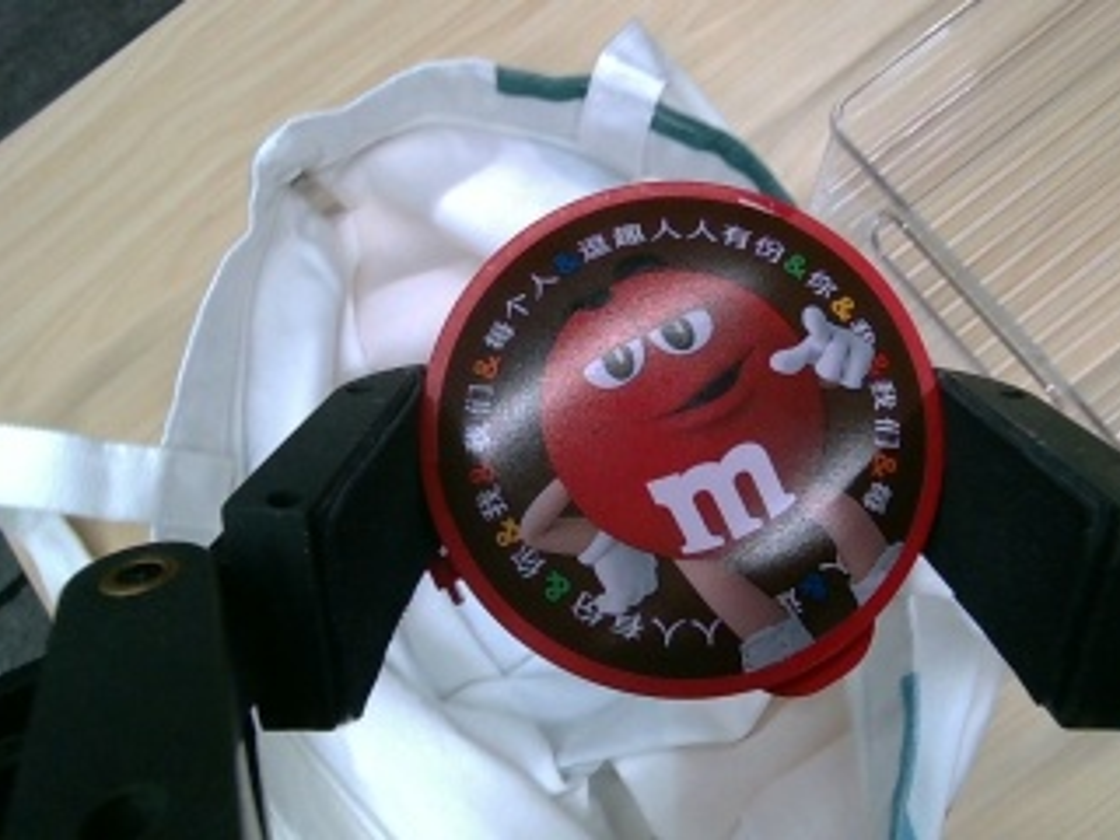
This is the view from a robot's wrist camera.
- width across the round red candy tin: 64 mm
